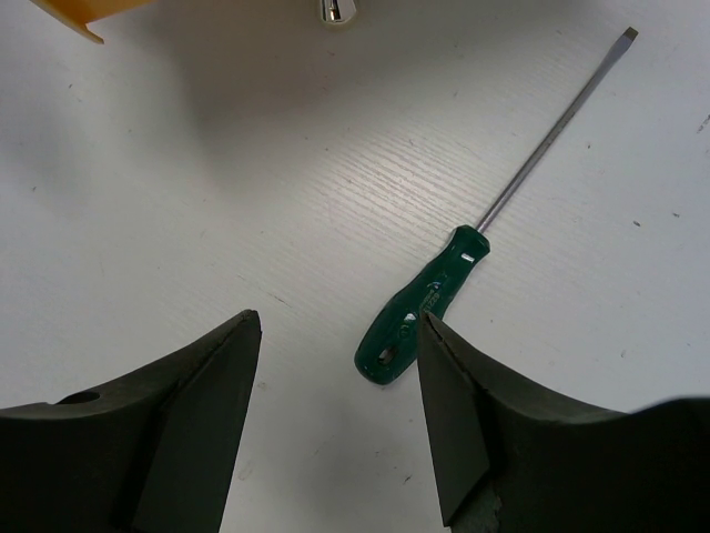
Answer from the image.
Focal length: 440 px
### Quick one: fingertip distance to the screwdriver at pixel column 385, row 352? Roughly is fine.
My estimate: 0.08 m.

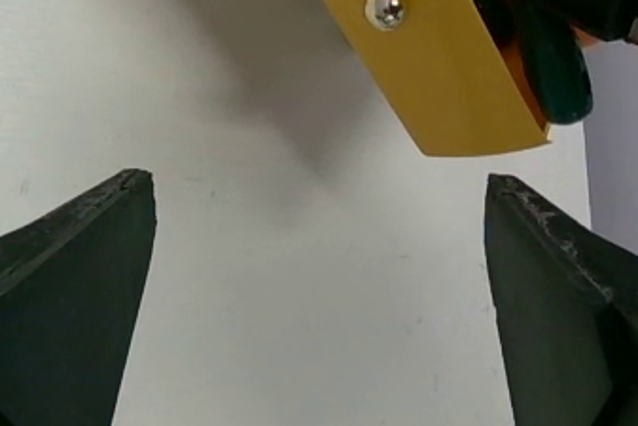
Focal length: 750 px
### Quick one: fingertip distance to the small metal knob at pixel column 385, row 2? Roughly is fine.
My estimate: 0.22 m.

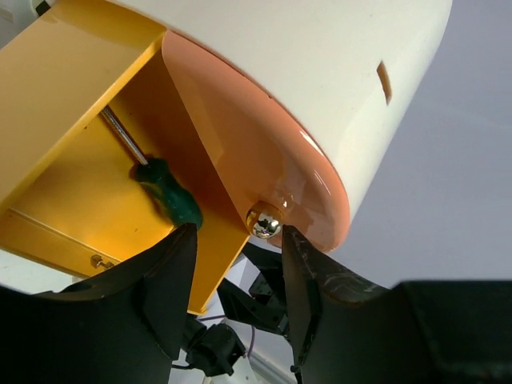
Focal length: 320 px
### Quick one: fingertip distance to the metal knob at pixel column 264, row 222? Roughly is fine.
My estimate: 0.04 m.

